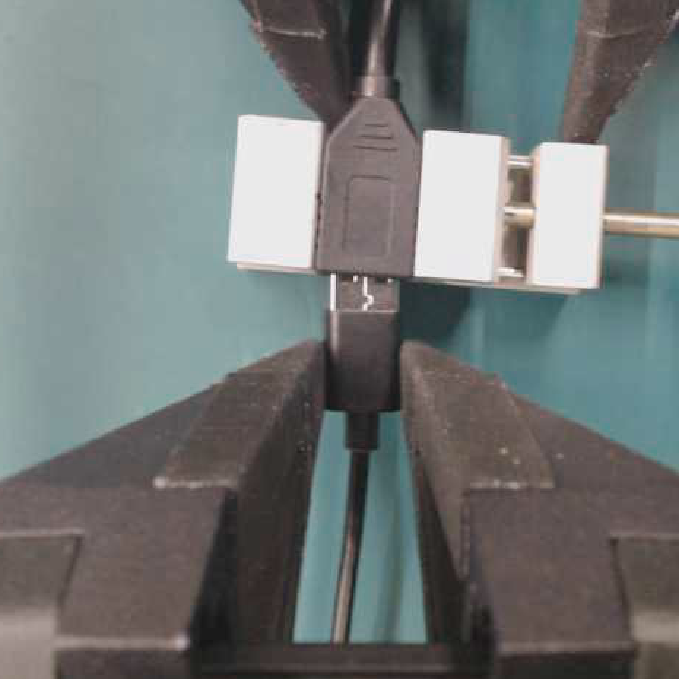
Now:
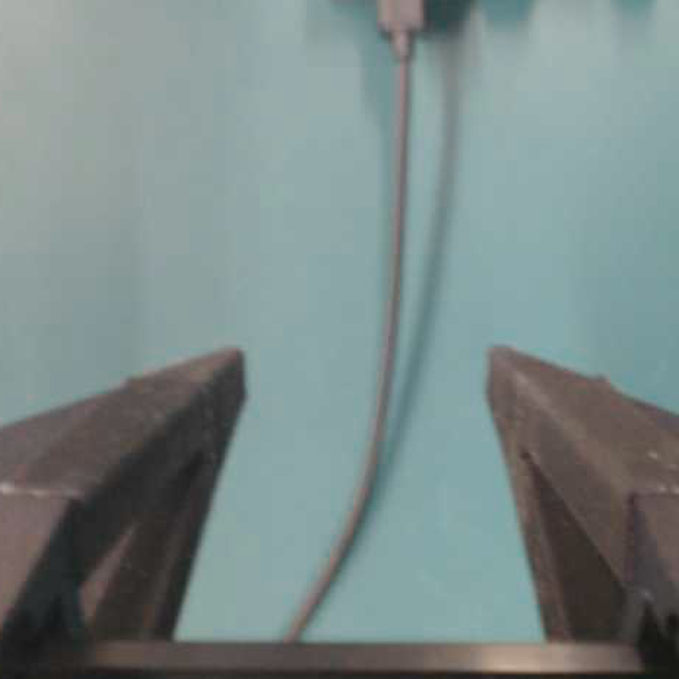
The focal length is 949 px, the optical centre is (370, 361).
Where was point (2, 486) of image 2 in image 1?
on the gripper
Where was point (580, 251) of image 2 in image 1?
out of view
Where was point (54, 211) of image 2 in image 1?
out of view
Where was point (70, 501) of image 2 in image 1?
on the gripper
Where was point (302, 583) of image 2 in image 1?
out of view
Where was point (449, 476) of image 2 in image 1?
out of view
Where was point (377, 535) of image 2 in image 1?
out of view
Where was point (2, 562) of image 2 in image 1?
on the gripper
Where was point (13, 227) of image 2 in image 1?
out of view
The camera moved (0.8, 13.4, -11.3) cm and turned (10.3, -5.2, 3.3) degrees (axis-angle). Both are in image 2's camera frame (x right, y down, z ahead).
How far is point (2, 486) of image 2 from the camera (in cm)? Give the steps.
Match in image 1: it moves with the camera, so can't triangulate
Depth by eye ≈ 8.2 cm
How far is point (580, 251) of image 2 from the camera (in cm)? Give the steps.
Match in image 1: out of view, so can't triangulate
Depth by eye ≈ 26.0 cm
